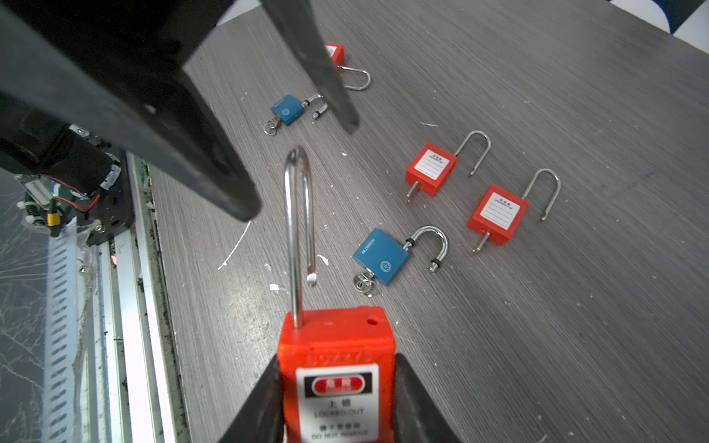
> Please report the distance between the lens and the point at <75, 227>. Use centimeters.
33.9 centimetres
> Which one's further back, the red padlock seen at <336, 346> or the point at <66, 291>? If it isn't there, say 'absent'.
The point at <66, 291>
